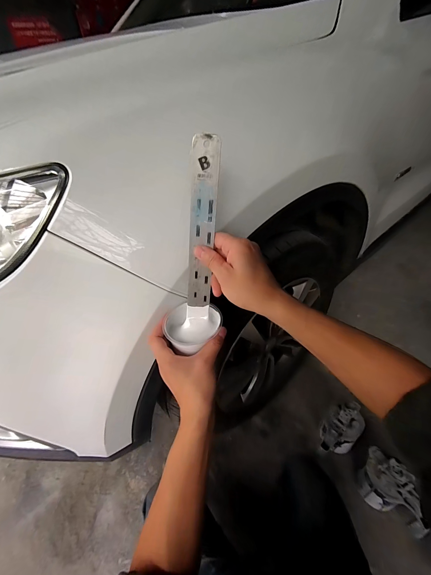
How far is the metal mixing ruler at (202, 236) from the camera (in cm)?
34.1
